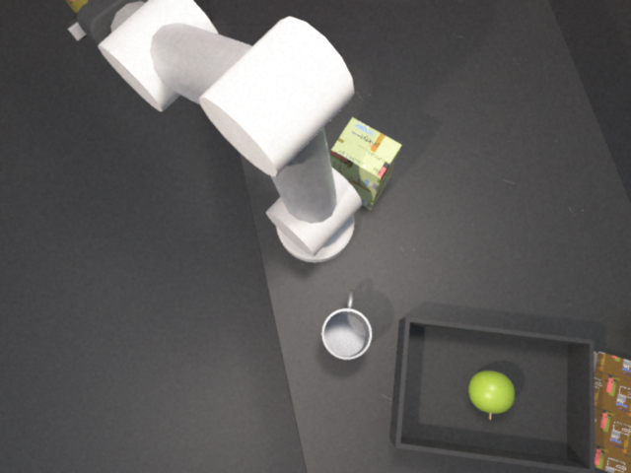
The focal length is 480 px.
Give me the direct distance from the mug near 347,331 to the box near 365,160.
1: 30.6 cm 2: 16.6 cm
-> 1
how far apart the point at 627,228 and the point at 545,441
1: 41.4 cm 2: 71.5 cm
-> 1
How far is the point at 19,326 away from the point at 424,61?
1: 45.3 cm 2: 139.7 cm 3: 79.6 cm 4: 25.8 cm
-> 2
